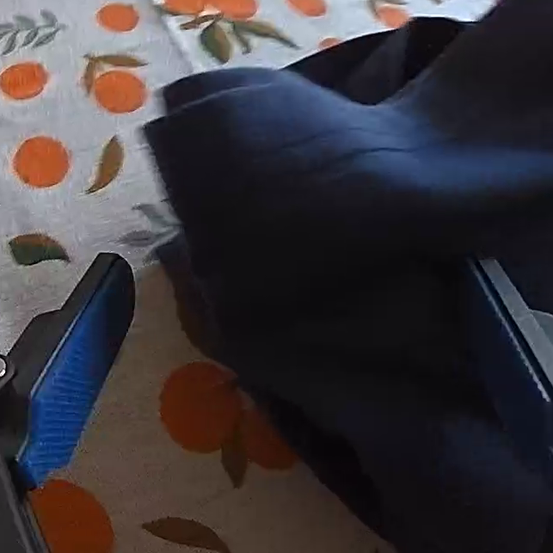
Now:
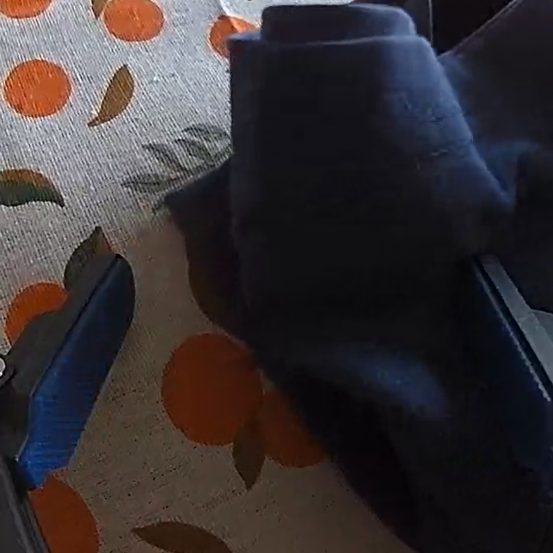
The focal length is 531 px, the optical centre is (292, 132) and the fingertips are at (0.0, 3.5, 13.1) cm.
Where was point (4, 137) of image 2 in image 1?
[17, 206]
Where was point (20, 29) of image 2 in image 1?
[22, 109]
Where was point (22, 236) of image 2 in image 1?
[38, 289]
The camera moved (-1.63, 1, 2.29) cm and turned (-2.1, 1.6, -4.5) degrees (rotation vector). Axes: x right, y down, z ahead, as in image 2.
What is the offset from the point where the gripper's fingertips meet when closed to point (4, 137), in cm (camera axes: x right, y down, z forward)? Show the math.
Same point in image 1: (17, 206)
Lens distortion: too large to triangulate
Depth by eye ≈ 12.9 cm
Right of the camera ≈ -7.8 cm
Down from the camera ≈ 0.1 cm
Offset = (right, down, depth) − fingertips = (-7.8, 0.1, 12.9) − (0.0, 3.5, 13.1) = (-7.8, -3.4, -0.2) cm
Between the fingers? no
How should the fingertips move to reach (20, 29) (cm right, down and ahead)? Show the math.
Same point in image 1: (22, 109)
Lens distortion: too large to triangulate
Depth by eye ≈ 15.0 cm
Right of the camera ≈ -8.6 cm
Down from the camera ≈ -3.2 cm
Offset = (right, down, depth) − fingertips = (-8.6, -3.2, 15.0) − (0.0, 3.5, 13.1) = (-8.6, -6.7, 1.9) cm
Between the fingers? no
